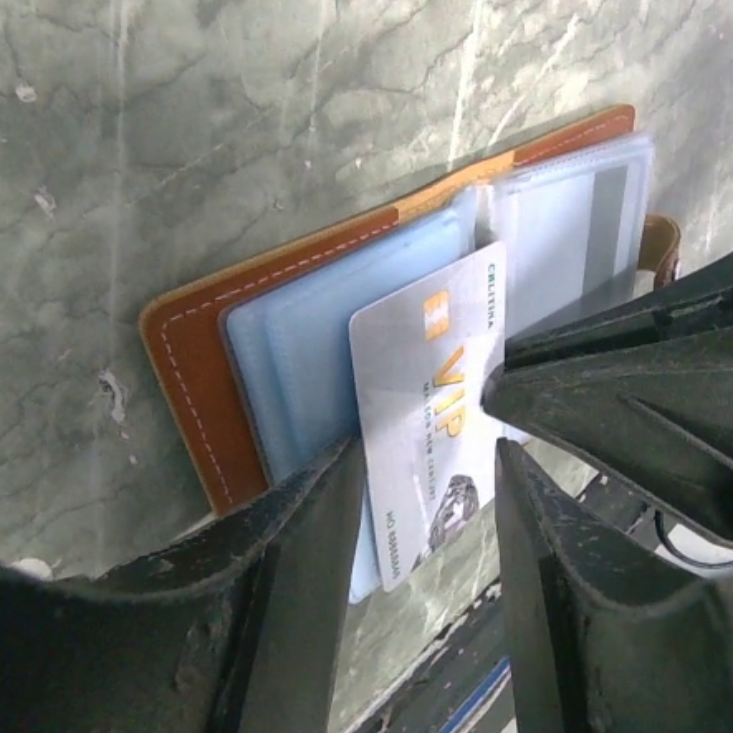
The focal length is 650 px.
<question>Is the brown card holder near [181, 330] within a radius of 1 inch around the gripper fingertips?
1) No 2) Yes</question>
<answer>1)</answer>
